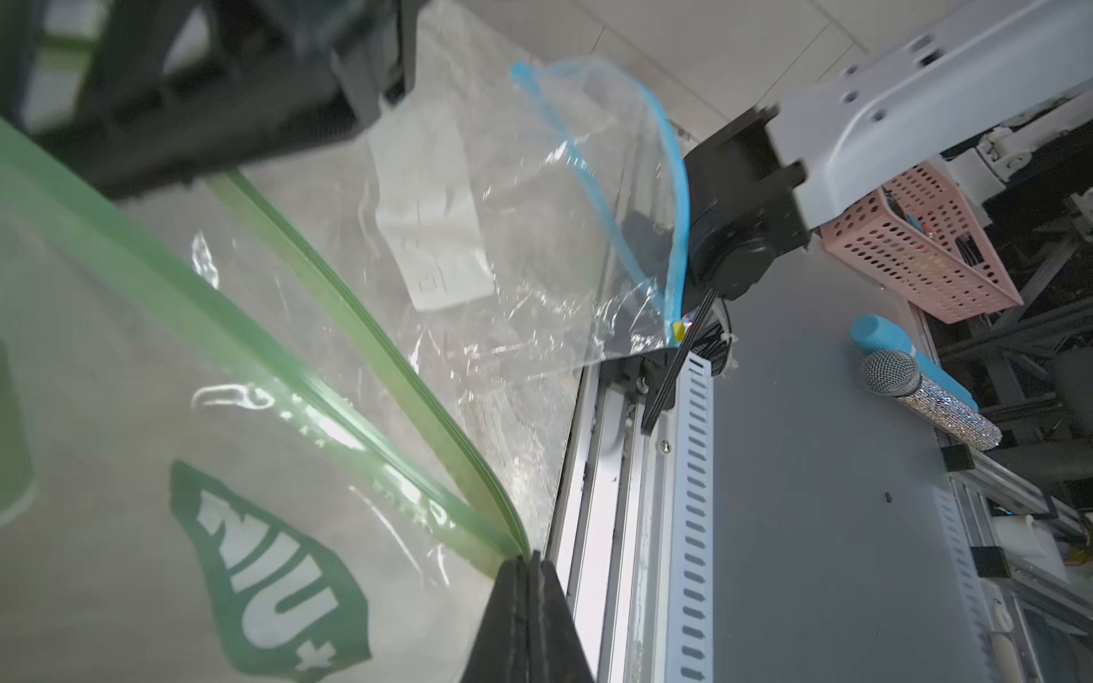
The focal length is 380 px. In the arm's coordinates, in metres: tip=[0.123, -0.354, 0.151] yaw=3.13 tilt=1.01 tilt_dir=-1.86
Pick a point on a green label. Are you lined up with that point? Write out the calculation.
Green label: at (290, 605)
Going straight down, the gripper lands at: (428, 571)
Offset right in the picture ≈ -0.063 m
Offset up in the picture ≈ -0.014 m
Picture right, in the arm's axes = (cos(yaw), sin(yaw)) = (cos(3.13), sin(3.13)) = (-1.000, 0.012)
Picture up, in the arm's axes = (-sin(yaw), cos(yaw)) = (-0.012, -1.000)
Move = offset right × picture right + offset up × picture up = -0.063 × (-1.000, 0.012) + (-0.014) × (-0.012, -1.000) = (0.063, 0.013) m
Target = tip + move = (0.123, -0.354) + (0.063, 0.013) = (0.186, -0.341) m
Length of the move = √(0.063² + 0.013²) = 0.064 m
Lined up (within 0.02 m)? 0.064 ≥ 0.02, so no
